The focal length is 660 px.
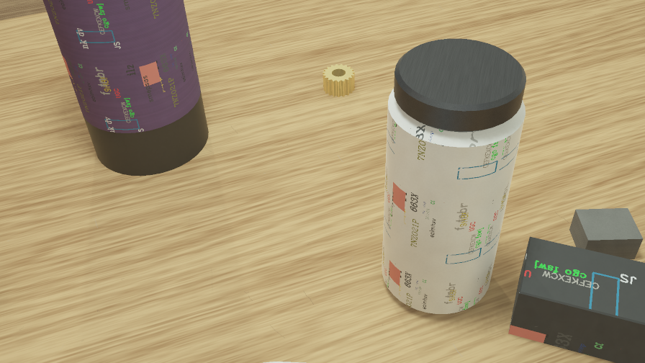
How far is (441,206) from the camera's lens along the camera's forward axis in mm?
320

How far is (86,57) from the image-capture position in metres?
0.420

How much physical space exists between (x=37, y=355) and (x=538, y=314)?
0.918 ft

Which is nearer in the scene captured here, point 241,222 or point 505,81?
point 505,81

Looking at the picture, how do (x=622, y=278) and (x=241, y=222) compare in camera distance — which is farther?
(x=241, y=222)

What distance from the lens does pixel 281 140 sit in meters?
0.510

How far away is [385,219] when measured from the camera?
1.195ft

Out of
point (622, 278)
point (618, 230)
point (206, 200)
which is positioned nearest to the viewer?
point (622, 278)

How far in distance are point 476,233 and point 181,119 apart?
0.237 metres

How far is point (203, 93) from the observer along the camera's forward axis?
56.2 cm

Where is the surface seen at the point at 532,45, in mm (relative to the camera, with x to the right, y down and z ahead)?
(193, -125, 601)

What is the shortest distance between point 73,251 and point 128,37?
145mm

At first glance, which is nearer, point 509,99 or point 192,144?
point 509,99

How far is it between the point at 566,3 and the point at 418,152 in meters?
0.439

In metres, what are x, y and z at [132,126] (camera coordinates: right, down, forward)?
(-0.132, -0.038, 0.455)

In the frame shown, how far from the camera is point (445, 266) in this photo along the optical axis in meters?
0.349

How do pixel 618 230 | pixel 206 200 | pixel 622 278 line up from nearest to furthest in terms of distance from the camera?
1. pixel 622 278
2. pixel 618 230
3. pixel 206 200

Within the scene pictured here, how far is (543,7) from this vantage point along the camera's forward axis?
65.3 cm

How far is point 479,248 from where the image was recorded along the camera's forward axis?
344 mm

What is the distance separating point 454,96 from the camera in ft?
0.947

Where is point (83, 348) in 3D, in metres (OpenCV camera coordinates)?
(-0.137, 0.095, 0.375)

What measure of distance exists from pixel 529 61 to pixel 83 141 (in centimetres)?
38.5

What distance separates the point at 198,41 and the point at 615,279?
434 mm
